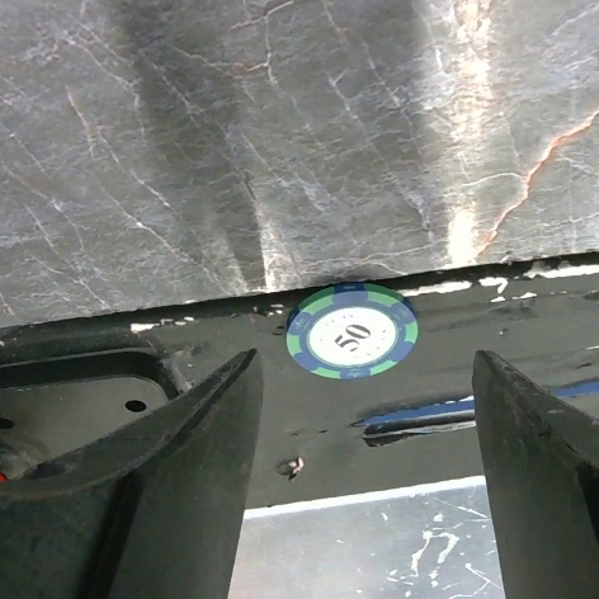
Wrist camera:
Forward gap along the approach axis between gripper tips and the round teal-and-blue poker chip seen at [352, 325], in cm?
1.6 centimetres.
